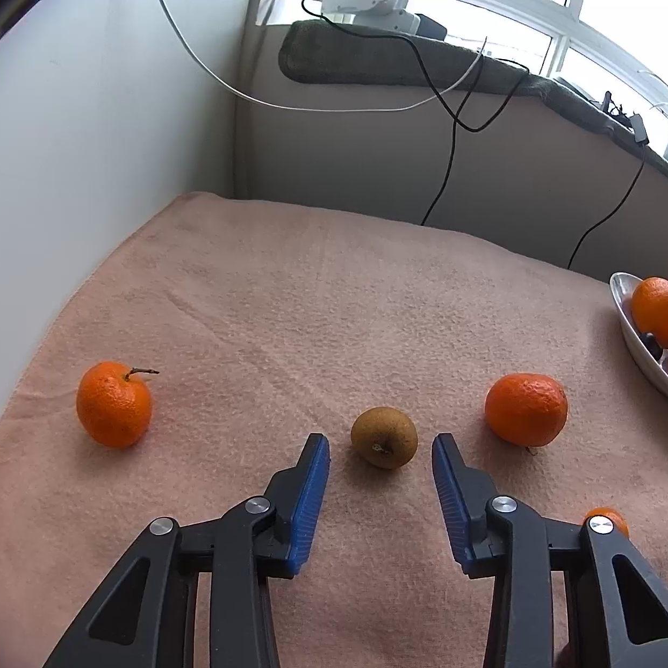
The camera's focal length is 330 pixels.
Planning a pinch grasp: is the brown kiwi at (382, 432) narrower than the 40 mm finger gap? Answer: yes
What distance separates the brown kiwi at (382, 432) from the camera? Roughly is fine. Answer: 124 mm
